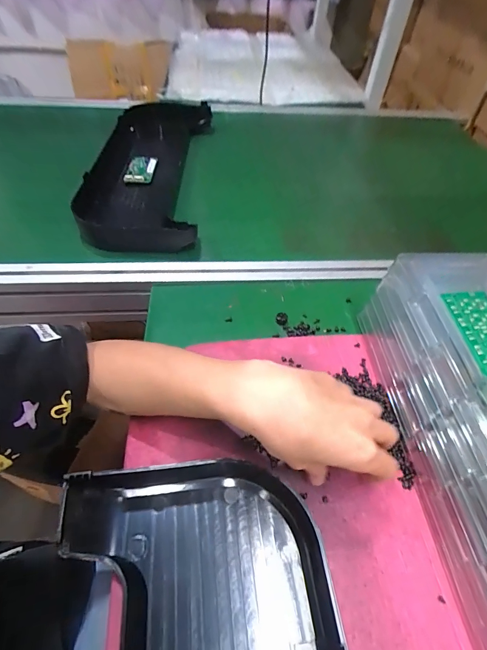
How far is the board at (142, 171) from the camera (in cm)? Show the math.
Edges: (124, 182), (157, 158)
Real span ≈ 8.0 cm
Span in pixels = √((157 - 124)² + (182 - 158)²) = 41 px
Focal length ≈ 350 px
Distance from the camera = focal length × real span / span in pixels = 350 × 8.0 / 41 = 68.3 cm
